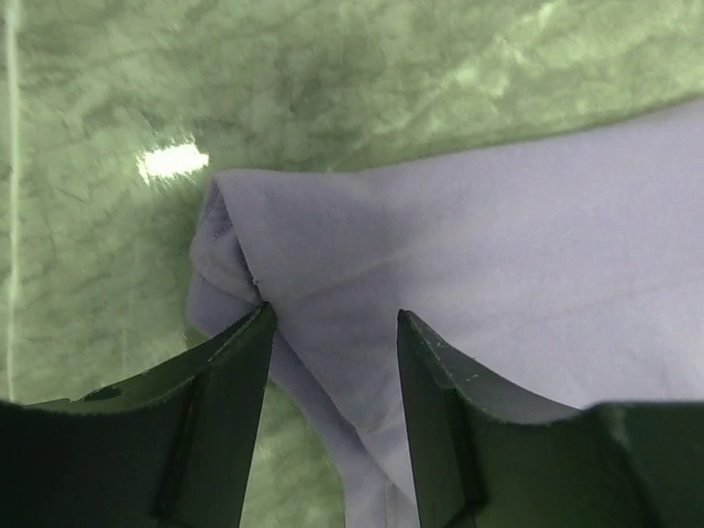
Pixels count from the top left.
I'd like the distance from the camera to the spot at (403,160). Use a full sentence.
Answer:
The range from the camera to the spot at (403,160) is 6.0 inches.
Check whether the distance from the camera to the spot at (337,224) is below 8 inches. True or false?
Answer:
True
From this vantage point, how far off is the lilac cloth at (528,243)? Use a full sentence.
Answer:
The camera depth at the lilac cloth at (528,243) is 6.6 inches.
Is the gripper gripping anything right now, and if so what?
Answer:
Its fingers are open with nothing clamped between them, though they're right over or against the purple fabric.
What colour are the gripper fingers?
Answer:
The gripper fingers are black.
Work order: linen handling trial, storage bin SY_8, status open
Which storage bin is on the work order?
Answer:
Bin SY_8
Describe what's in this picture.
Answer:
A folded lilac cloth lies on a shiny green marbled surface, with two dark gripper fingers at the bottom of the view.
